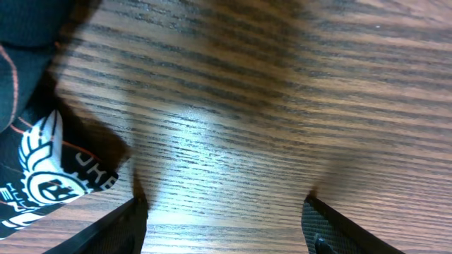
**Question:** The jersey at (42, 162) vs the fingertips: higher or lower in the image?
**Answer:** Higher.

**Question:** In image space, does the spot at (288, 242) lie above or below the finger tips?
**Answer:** Below.

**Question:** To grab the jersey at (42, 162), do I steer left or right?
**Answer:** Left.

